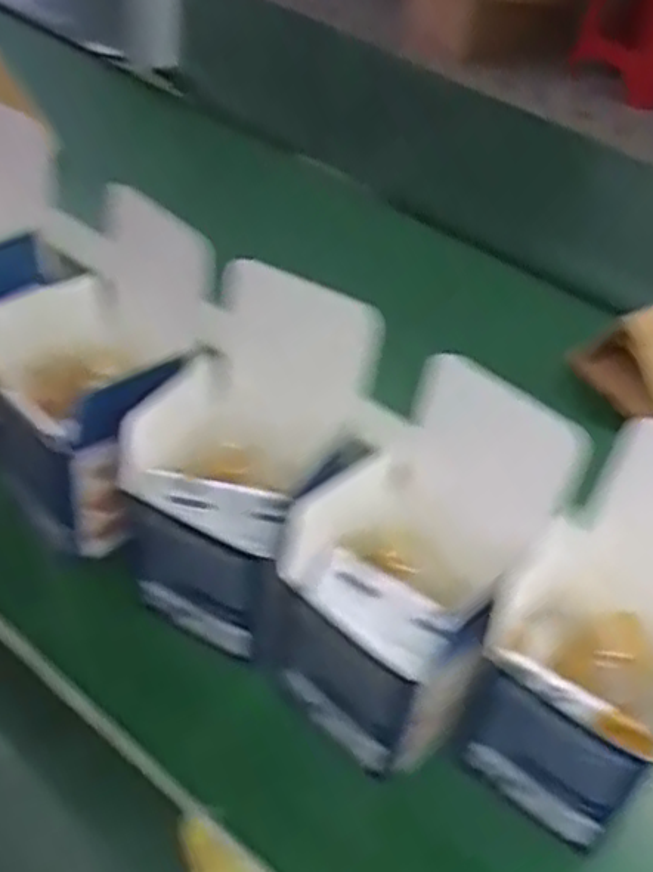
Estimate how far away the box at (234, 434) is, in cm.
47.1
